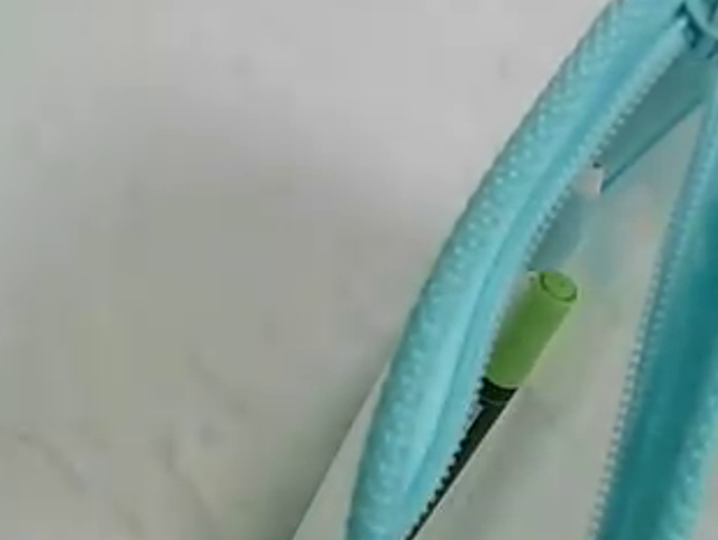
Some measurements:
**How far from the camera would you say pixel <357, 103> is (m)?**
~0.35 m

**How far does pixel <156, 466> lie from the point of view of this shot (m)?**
~0.32 m

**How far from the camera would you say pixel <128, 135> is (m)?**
~0.36 m

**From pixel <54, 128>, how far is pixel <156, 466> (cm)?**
~12 cm

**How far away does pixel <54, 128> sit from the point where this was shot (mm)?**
~361 mm

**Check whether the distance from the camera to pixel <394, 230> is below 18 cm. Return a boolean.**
False

